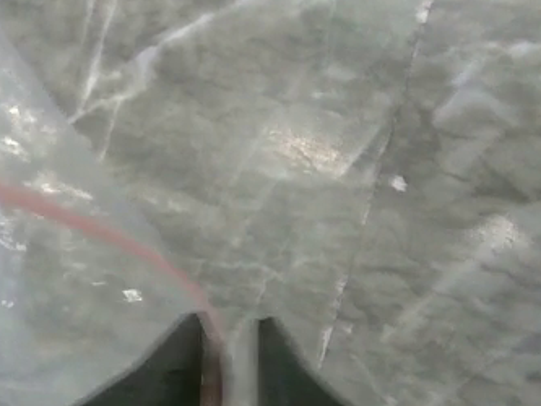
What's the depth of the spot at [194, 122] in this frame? 0.265 metres.
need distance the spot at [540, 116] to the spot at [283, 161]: 0.092 metres.
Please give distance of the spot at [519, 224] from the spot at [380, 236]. 0.047 metres.
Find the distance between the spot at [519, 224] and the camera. 0.201 metres.
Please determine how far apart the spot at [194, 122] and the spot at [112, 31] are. 0.057 metres.
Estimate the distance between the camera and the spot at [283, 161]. 0.245 metres.
